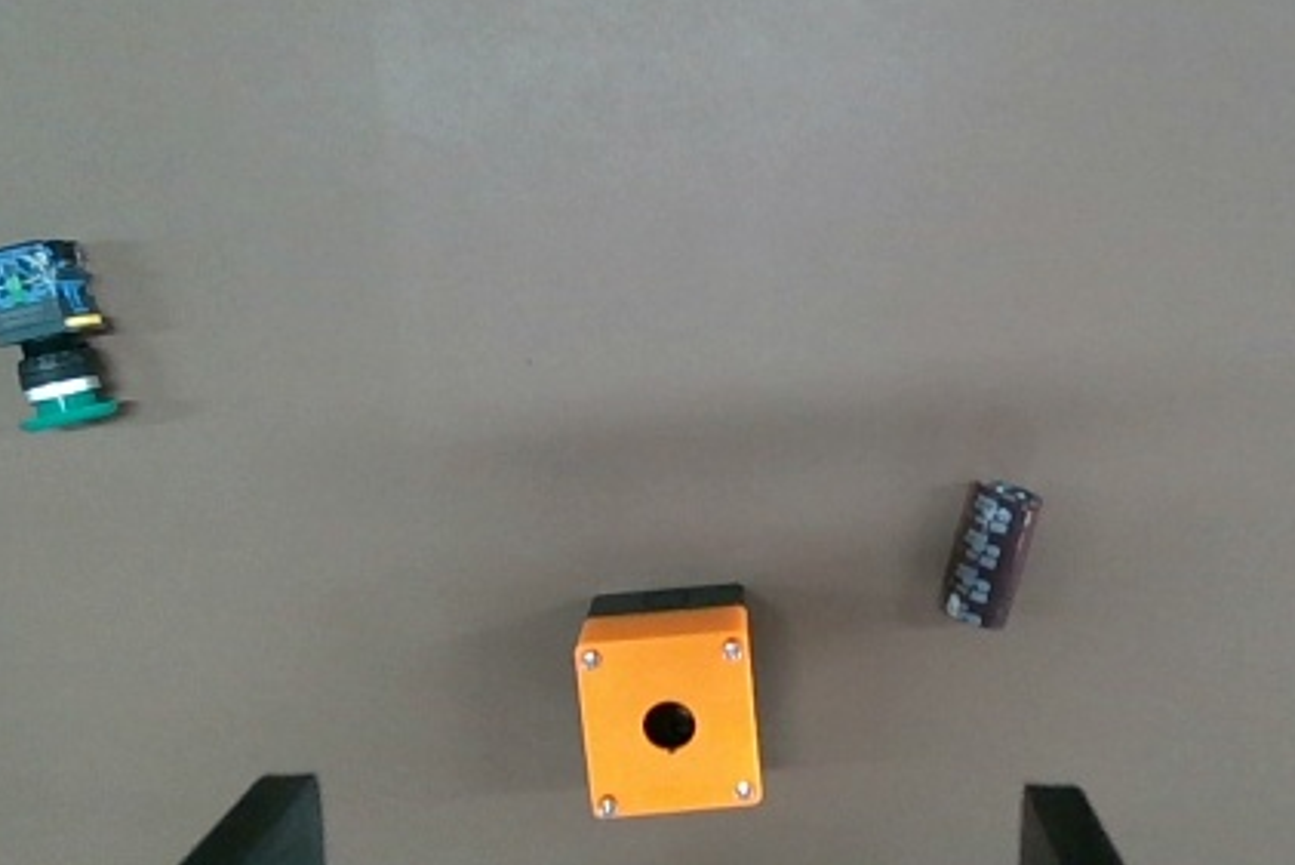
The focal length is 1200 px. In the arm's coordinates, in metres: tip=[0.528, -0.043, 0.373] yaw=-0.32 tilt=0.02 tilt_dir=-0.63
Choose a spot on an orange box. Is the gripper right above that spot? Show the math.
Orange box: pixel (662, 654)
Where the gripper would land: (711, 409)
Offset right in the image ≈ -0.022 m
Offset up in the image ≈ -0.094 m
Image right, in the arm's axes = (cos(yaw), sin(yaw)) = (cos(-0.32), sin(-0.32)) = (0.949, -0.315)
Image up, in the arm's axes = (-sin(yaw), cos(yaw)) = (0.315, 0.949)
Move = offset right * image right + offset up * image up = -0.022 * (0.949, -0.315) + (-0.094) * (0.315, 0.949) = (-0.050, -0.082) m
Target = tip + move = (0.528, -0.043) + (-0.050, -0.082) = (0.478, -0.125) m
Length of the move = sqrt((-0.050)^2 + (-0.082)^2) = 0.096 m
Lined up (within 0.02 m)? 0.096 >= 0.02, so no
